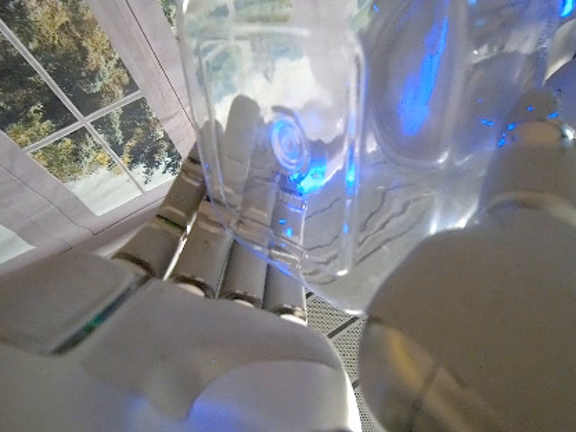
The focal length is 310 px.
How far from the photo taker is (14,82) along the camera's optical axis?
490 millimetres

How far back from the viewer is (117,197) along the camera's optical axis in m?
0.706

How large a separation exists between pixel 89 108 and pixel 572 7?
2.138 ft

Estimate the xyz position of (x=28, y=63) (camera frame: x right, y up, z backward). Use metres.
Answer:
(-0.400, 0.217, -0.485)

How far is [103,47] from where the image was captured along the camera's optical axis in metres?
0.517

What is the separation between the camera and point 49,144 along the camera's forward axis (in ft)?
1.875

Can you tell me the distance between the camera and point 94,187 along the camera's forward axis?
26.24 inches

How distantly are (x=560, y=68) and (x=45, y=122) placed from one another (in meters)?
0.693

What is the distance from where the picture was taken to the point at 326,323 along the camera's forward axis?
118.0 cm

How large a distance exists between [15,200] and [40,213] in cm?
5.0

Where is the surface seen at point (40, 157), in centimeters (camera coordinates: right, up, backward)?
(-45.9, 10.0, -57.9)

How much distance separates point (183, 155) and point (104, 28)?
0.263m

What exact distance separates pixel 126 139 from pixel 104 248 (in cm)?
30.5

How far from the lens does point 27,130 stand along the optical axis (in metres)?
0.540

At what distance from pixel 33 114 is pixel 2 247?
0.314 meters

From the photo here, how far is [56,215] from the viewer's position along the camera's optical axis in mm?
667

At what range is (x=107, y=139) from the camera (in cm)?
61.3

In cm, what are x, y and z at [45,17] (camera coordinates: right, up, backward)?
(-35.4, 26.7, -46.0)
